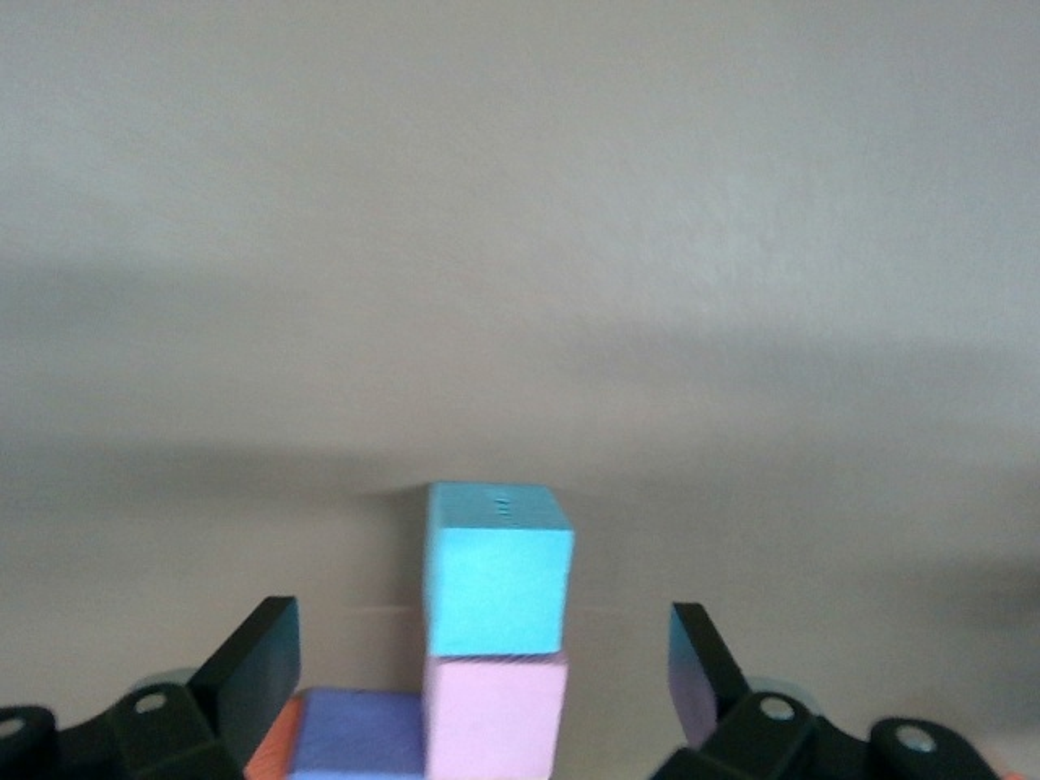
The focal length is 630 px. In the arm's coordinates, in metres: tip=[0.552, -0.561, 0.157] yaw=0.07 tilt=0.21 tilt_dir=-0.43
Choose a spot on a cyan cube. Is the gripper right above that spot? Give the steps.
Cyan cube: pixel (499, 566)
Going straight down, the gripper lands at: (445, 462)
Gap right in the picture ≈ 0.016 m
Gap up in the picture ≈ -0.025 m
Picture right, in the arm's axes = (cos(yaw), sin(yaw)) = (cos(0.07), sin(0.07)) = (0.998, 0.070)
Picture up, in the arm's axes = (-sin(yaw), cos(yaw)) = (-0.070, 0.998)
Move = gap right · picture right + gap up · picture up = 0.016 · (0.998, 0.070) + (-0.025) · (-0.070, 0.998) = (0.018, -0.024) m
New position = tip + move = (0.552, -0.561) + (0.018, -0.024) = (0.570, -0.585) m
Distance to move = √(0.018² + (-0.024)²) = 0.030 m
Lined up (within 0.02 m)? 0.030 ≥ 0.02, so no
